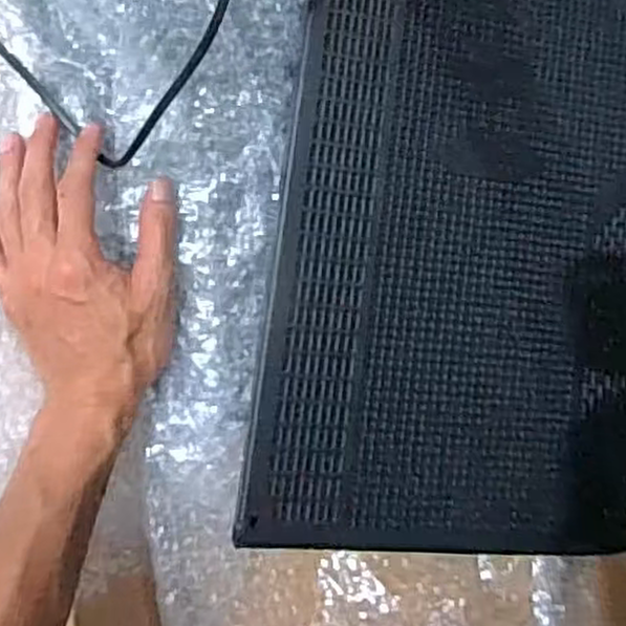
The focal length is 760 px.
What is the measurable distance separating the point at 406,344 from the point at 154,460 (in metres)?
0.15

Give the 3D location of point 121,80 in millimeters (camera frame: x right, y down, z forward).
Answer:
(-107, -130, 409)

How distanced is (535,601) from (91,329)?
12.24 inches

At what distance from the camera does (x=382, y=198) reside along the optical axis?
0.42 m

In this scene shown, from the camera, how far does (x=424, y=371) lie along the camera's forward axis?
44.3cm

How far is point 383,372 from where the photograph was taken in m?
0.44

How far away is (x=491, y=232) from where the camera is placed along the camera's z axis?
0.44m

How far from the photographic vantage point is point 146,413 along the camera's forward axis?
0.46 metres

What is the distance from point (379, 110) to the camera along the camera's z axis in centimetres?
41.5

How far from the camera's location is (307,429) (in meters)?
0.43

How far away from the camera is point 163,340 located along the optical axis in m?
0.43

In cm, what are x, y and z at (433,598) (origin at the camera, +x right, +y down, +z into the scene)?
(7.1, 15.9, 48.2)

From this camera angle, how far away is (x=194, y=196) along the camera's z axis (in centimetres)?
42.9

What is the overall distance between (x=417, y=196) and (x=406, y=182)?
0.01 metres

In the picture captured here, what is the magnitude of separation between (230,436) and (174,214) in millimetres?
130

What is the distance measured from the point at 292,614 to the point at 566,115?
0.33 m

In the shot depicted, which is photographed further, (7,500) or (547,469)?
(547,469)

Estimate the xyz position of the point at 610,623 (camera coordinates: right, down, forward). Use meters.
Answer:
(0.192, 0.191, 0.529)

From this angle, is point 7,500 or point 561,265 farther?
point 561,265

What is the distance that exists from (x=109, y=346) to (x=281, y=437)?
10.2cm
